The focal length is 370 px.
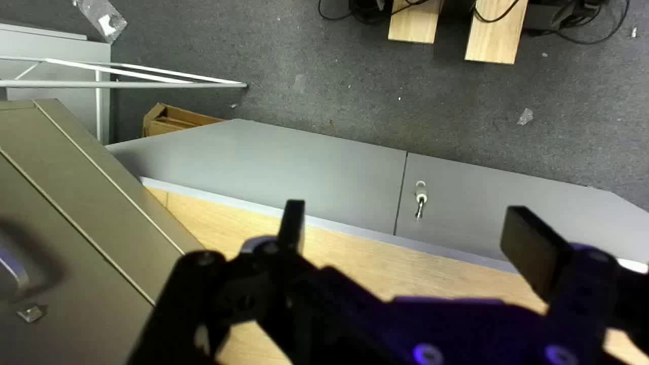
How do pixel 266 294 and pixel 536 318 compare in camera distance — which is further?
pixel 266 294

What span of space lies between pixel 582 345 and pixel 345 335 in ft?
0.149

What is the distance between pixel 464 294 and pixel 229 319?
17.89 inches

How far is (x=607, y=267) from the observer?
110 millimetres

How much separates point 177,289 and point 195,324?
0.016m

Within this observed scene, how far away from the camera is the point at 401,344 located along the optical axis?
0.071 metres

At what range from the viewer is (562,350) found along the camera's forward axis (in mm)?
69

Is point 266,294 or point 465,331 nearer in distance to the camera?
point 465,331

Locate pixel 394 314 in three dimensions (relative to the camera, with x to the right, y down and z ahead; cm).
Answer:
(1.5, 2.9, 8.3)

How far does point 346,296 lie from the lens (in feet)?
0.290

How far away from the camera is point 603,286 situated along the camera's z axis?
0.093 m

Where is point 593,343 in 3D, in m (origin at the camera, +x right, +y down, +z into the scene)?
(0.051, 0.031, 0.071)

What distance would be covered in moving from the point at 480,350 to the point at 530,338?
0.010 m

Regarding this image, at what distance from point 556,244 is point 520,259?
0.020 m

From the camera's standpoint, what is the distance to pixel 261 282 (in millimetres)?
110

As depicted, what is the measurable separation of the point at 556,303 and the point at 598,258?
41 mm

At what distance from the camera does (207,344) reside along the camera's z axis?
0.086 m

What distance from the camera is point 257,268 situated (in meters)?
0.110

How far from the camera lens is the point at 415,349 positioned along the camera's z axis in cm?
6.9

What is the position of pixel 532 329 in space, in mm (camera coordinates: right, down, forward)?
(44, 31, 79)
